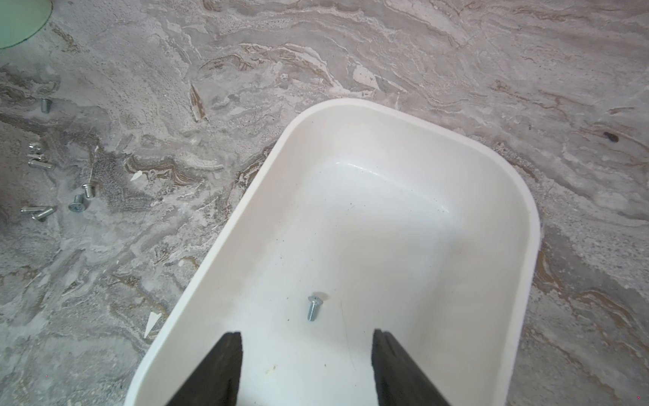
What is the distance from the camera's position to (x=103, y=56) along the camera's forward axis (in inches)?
12.03

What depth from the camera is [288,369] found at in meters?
0.19

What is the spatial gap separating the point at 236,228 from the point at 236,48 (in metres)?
0.25

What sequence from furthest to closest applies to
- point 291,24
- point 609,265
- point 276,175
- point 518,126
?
point 291,24 > point 518,126 > point 609,265 > point 276,175

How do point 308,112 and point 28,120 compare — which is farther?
point 28,120

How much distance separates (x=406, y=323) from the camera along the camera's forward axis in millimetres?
197

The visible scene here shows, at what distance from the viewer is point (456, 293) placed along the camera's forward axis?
20.1cm

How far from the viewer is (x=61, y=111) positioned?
277 millimetres

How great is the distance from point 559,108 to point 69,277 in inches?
19.01

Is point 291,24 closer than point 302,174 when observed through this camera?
No

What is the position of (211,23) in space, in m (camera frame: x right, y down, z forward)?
(-0.149, -0.219, 0.320)

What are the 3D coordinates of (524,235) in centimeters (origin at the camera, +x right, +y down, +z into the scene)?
(11.6, 1.8, 15.6)

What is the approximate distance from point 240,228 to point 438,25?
0.32 m

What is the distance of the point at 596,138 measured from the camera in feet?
0.82

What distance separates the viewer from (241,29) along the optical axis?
314mm

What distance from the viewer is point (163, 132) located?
263 millimetres

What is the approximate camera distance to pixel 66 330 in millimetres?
198

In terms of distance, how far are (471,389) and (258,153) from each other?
230 mm

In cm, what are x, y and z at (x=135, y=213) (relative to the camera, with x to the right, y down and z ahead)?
(-18.2, 0.9, 23.2)

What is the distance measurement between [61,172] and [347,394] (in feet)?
1.11

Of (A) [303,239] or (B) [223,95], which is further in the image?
(B) [223,95]

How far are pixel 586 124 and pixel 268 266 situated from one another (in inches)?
12.59

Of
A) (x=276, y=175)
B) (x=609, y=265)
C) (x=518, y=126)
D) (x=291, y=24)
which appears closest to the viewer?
(x=276, y=175)
